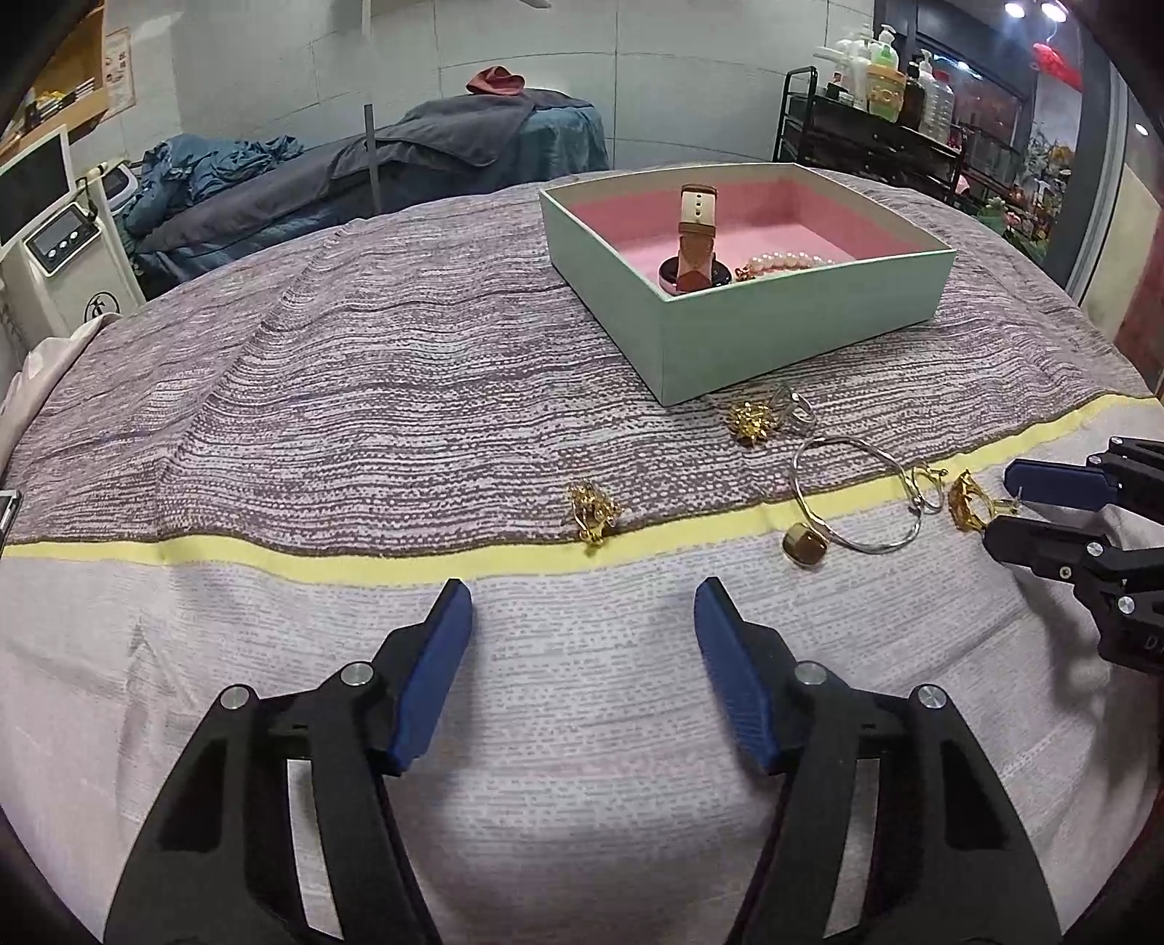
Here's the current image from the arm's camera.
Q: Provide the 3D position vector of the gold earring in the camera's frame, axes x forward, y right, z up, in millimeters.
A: 143, 4, -13
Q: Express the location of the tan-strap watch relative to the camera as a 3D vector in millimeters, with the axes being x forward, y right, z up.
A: 181, 53, 109
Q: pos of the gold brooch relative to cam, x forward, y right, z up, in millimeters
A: 158, 64, 17
